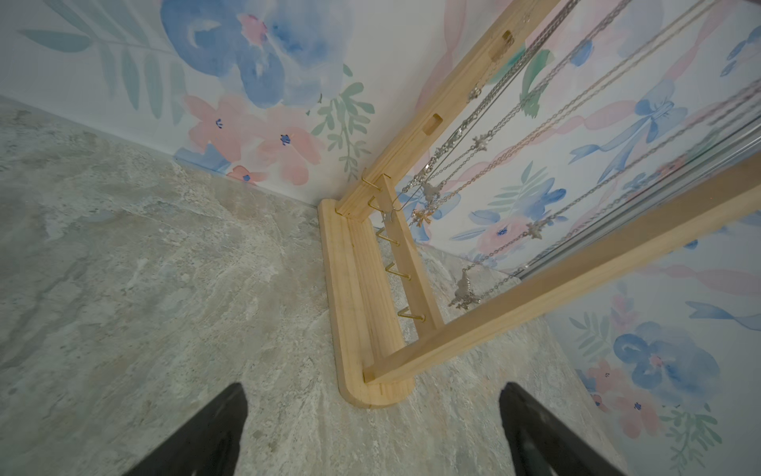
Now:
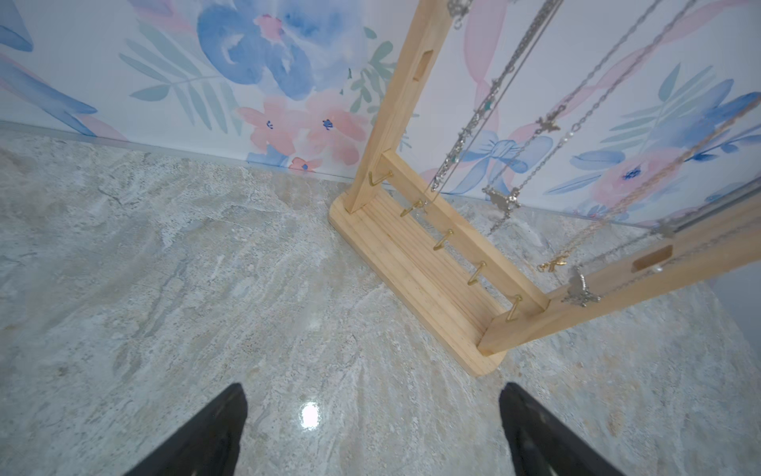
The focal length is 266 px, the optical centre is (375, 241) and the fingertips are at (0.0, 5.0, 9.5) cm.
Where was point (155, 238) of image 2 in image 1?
[33, 225]
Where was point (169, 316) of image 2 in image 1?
[53, 336]
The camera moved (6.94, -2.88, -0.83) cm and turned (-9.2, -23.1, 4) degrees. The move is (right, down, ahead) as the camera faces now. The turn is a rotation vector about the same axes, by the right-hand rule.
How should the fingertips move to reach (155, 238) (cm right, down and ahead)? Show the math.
In image 1: (33, 225)
Lens distortion: small
With the camera's turn undone = (33, 225) rotated by (9.2, 23.1, -4) degrees = (224, 206)
Parallax in x = 224 − 155 = 69 px
Pixels from centre = 224 − 375 = -151 px
Depth = (focal length × move right − pixels from centre × move ahead) ÷ parallax = (266 × 6.94 − (-151) × (-0.83)) ÷ 69 = (1846.04 − 125.33) ÷ 69 = 1720.71 ÷ 69 = 24.9 cm
Right of the camera = (x − centre x) × depth ÷ focal length = (155 − 375) × 24.9 ÷ 266 = -20.6 cm
Down from the camera = (y − centre y) × depth ÷ focal length = (238 − 241) × 24.9 ÷ 266 = -0.3 cm
Offset = (right, down, depth) − fingertips = (-20.6, -0.3, 24.9) − (0.0, 5.0, 9.5) = (-20.6, -5.3, 15.4) cm
Between the fingers? no
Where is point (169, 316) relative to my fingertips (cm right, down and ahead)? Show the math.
In image 1: (53, 336)
Lens distortion: small
With the camera's turn undone = (53, 336) rotated by (9.2, 23.1, -4) degrees = (247, 283)
Parallax in x = 247 − 169 = 78 px
Pixels from centre = 247 − 375 = -128 px
Depth = (focal length × move right − pixels from centre × move ahead) ÷ parallax = (266 × 6.94 − (-128) × (-0.83)) ÷ 78 = (1846.04 − 106.24) ÷ 78 = 1739.8 ÷ 78 = 22.3 cm
Right of the camera ≈ -17.2 cm
Down from the camera ≈ 5.9 cm
Offset = (right, down, depth) − fingertips = (-17.2, 5.9, 22.3) − (0.0, 5.0, 9.5) = (-17.2, 0.9, 12.8) cm
Between the fingers? no
